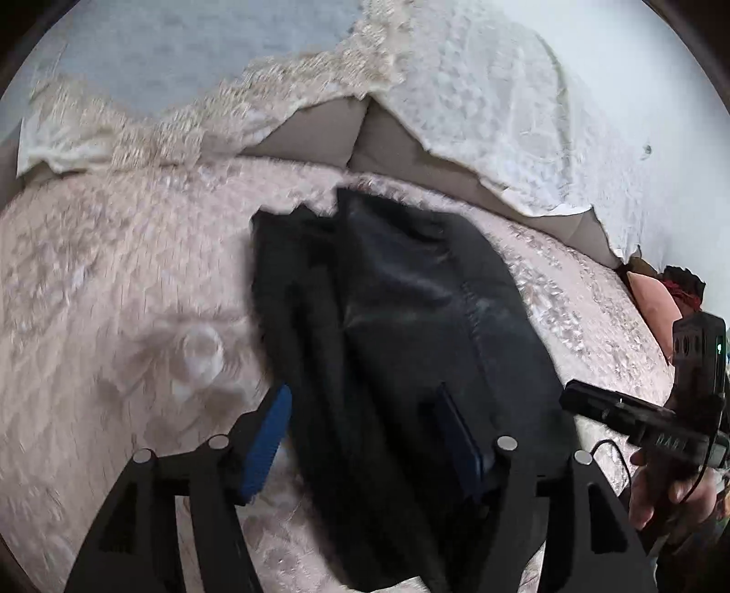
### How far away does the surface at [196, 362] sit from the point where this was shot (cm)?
15.8

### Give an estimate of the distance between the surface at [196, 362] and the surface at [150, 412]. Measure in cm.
4.7

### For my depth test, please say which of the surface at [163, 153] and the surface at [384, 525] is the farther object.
surface at [163, 153]

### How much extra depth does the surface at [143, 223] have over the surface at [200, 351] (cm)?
5.6

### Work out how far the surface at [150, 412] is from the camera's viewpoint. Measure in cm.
12.6

